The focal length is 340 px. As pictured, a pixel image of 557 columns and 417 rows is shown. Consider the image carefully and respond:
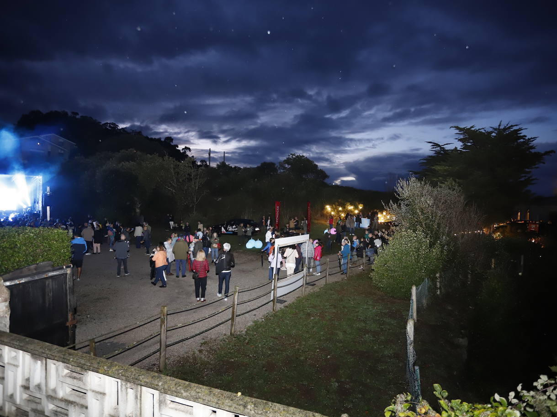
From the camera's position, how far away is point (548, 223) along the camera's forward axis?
34.5m

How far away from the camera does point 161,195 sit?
130 feet

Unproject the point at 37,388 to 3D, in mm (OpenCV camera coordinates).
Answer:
(-2681, 2004, 3926)

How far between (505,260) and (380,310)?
40.1 feet

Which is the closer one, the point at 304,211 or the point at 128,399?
the point at 128,399

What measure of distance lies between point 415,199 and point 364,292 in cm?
583

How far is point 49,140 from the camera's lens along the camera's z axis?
55.1 meters

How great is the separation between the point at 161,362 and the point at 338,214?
1395 inches

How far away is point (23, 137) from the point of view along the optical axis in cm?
5764

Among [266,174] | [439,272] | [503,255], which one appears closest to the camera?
[439,272]

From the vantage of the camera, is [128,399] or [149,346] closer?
[128,399]

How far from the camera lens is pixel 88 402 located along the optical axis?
3.57m

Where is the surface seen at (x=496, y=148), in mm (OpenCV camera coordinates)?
(20720, -5731, 31623)

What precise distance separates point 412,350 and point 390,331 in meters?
3.61

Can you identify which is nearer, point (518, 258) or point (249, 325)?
point (249, 325)

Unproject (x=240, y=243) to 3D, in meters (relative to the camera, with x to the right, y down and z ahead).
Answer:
(-2.72, 2.52, 24.72)

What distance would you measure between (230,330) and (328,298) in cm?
444

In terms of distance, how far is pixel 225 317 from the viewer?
10.0 metres

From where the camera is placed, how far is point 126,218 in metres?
36.4

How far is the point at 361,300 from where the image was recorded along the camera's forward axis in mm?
12200

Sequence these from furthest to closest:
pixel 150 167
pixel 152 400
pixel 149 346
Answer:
1. pixel 150 167
2. pixel 149 346
3. pixel 152 400

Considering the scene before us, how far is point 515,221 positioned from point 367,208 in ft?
53.4

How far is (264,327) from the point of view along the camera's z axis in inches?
371
